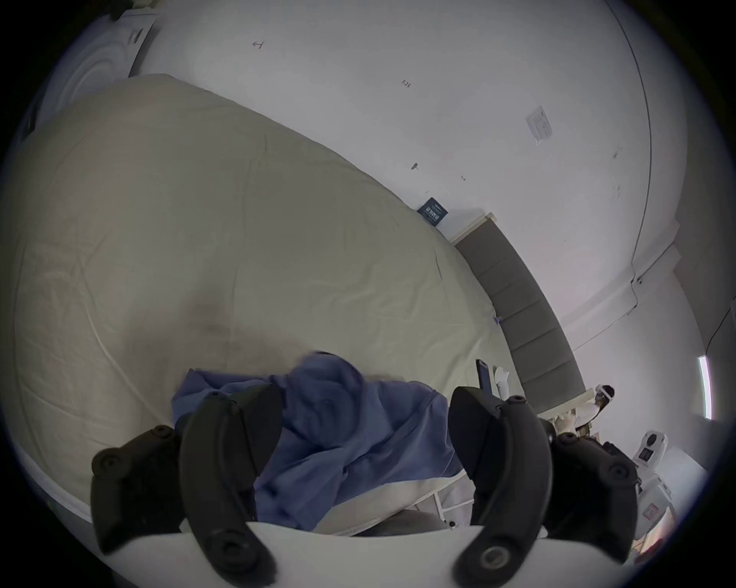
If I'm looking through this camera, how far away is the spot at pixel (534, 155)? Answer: The spot at pixel (534, 155) has a depth from the camera of 906 millimetres.
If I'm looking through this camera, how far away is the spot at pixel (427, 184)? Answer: The spot at pixel (427, 184) has a depth from the camera of 1083 millimetres.
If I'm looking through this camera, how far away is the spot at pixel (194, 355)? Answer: The spot at pixel (194, 355) has a depth from the camera of 168 millimetres.
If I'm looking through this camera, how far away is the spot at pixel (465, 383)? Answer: The spot at pixel (465, 383) has a depth from the camera of 510 millimetres.
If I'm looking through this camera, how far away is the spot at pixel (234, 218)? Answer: The spot at pixel (234, 218) has a depth from the camera of 285 millimetres.
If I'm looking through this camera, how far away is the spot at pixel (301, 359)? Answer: The spot at pixel (301, 359) has a depth from the camera of 255 millimetres.
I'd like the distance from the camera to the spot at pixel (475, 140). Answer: In camera coordinates, the spot at pixel (475, 140) has a depth of 871 millimetres.
